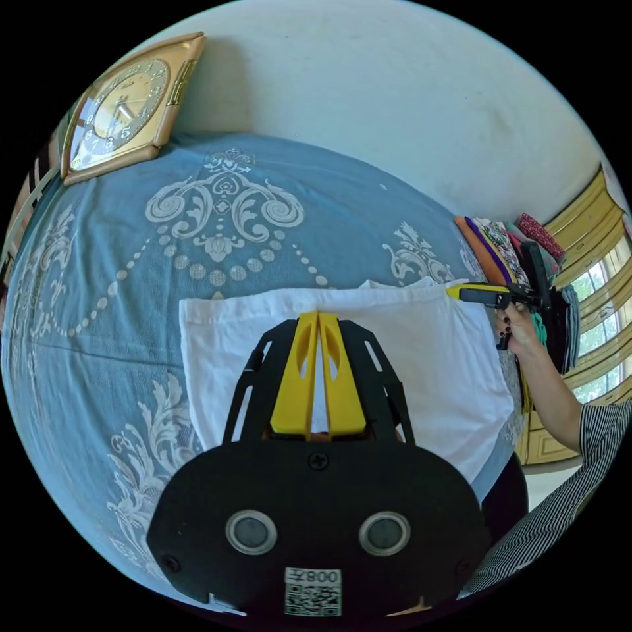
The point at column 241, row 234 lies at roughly 23.8 cm from the camera.
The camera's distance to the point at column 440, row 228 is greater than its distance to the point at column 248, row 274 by 33.5 cm.
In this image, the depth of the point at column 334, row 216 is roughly 32.3 cm.
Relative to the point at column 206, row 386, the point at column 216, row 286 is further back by 3.8 cm.
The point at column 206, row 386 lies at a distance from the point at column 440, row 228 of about 81.8 cm.
